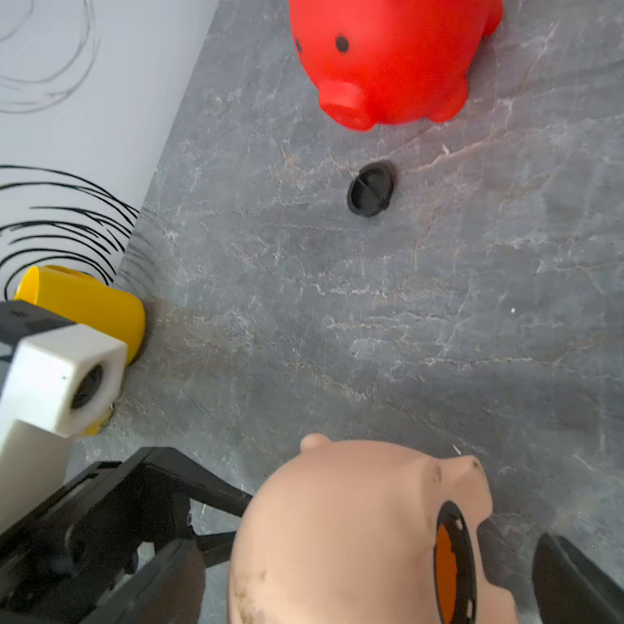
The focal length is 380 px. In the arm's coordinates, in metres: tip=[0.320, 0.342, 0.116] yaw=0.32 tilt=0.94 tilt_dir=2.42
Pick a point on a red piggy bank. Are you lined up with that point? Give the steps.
Red piggy bank: pixel (383, 53)
Where the gripper would land, going straight down: (481, 527)
Gap right in the picture ≈ -0.016 m
Gap up in the picture ≈ 0.197 m
Picture right, in the arm's axes = (cos(yaw), sin(yaw)) = (cos(0.32), sin(0.32)) = (0.949, 0.315)
Picture up, in the arm's axes = (-sin(yaw), cos(yaw)) = (-0.315, 0.949)
Move = gap right * picture right + gap up * picture up = -0.016 * (0.949, 0.315) + 0.197 * (-0.315, 0.949) = (-0.077, 0.182) m
Goal = tip + move = (0.320, 0.342) + (-0.077, 0.182) = (0.243, 0.524) m
Distance to move = sqrt((-0.077)^2 + 0.182^2) = 0.198 m
Lined up (within 0.02 m)? 0.198 >= 0.02, so no
